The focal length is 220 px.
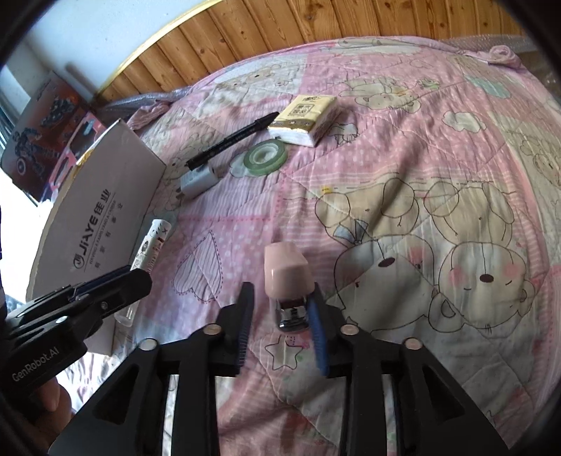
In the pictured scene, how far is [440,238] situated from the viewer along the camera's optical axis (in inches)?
4.91

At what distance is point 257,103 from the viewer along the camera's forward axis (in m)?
0.300

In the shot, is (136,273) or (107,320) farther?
(107,320)

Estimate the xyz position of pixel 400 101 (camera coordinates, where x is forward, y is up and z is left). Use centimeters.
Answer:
(19.9, 16.1, -15.2)

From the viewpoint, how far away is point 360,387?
0.047 m

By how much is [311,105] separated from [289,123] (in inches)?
1.45

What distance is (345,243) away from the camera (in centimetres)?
15.2

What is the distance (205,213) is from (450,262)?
23.0 cm

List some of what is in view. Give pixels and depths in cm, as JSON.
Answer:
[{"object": "pink stapler", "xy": [286, 270], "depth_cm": 10.4}, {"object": "lighter", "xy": [154, 241], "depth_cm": 13.2}, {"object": "box", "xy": [102, 218], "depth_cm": 20.4}]

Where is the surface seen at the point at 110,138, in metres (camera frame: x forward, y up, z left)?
(0.207, 0.127, 0.225)

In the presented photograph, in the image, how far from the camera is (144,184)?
0.272 metres

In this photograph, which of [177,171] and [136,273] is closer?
[136,273]

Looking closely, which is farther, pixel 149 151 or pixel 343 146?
pixel 149 151

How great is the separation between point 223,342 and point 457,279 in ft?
0.488

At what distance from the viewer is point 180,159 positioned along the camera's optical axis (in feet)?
1.015

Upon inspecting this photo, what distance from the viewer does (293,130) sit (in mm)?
202

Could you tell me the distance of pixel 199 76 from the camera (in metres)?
0.472

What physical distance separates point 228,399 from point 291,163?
21.8 centimetres
